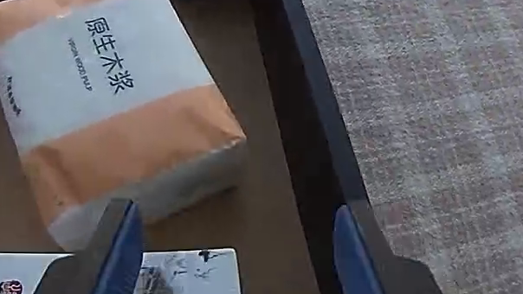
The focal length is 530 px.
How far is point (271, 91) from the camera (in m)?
0.27
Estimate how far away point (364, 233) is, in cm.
10.2
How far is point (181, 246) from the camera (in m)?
0.23
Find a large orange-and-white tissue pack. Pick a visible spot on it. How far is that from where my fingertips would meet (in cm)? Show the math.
Where the fingertips would meet: pixel (241, 218), depth ≈ 12.9 cm
Large orange-and-white tissue pack: pixel (112, 104), depth ≈ 20.5 cm
Forward = object depth - fingertip depth = 20.5 - 12.9 = 7.6 cm
Right of the fingertips ≈ -5.0 cm
Down from the fingertips ≈ -2.4 cm
Distance = √(forward² + right² + down²) = √(7.6² + (-5.0)² + (-2.4)²) = 9.4 cm
